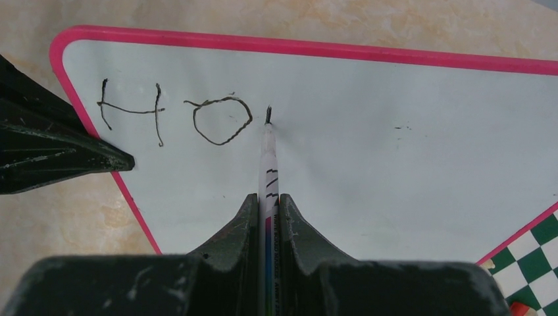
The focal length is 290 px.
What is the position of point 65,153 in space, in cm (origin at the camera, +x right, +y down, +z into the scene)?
(-13.8, -0.5, 18.1)

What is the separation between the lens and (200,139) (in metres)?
0.188

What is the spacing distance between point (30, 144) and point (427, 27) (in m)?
0.420

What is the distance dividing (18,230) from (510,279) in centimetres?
63.2

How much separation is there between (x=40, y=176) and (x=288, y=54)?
182mm

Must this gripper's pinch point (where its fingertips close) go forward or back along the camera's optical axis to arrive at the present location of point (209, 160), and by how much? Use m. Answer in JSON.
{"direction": "forward", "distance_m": 0.053}

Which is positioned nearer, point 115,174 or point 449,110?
point 449,110

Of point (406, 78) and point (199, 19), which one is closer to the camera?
point (406, 78)

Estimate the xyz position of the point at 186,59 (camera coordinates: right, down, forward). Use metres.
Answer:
(-0.048, -0.052, 0.147)

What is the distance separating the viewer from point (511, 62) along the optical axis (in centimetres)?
14.2

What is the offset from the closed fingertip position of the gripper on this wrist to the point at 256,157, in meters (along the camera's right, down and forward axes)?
(-0.012, -0.023, 0.048)

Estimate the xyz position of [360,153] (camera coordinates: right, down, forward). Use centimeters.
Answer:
(5.5, -0.5, 19.0)

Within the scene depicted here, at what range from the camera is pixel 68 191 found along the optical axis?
35.3cm

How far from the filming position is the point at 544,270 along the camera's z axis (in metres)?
0.368

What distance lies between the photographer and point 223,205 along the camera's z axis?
0.243 meters

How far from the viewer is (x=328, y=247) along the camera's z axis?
3.05 inches

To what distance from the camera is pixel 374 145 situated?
184 millimetres

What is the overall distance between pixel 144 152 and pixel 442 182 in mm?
216

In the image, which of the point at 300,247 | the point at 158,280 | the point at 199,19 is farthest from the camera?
the point at 199,19

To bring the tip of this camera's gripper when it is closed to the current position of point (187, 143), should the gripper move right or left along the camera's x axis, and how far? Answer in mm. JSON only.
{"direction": "left", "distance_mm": 57}

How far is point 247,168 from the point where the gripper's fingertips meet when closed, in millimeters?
62

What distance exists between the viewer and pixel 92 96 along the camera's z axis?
0.545ft

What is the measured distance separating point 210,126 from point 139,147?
5.8 cm

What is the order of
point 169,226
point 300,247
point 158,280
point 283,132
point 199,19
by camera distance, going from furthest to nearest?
point 199,19 > point 169,226 > point 283,132 > point 300,247 > point 158,280

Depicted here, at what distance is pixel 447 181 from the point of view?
8.12 inches

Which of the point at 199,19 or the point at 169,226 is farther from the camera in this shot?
the point at 199,19

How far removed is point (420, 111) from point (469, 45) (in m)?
0.281
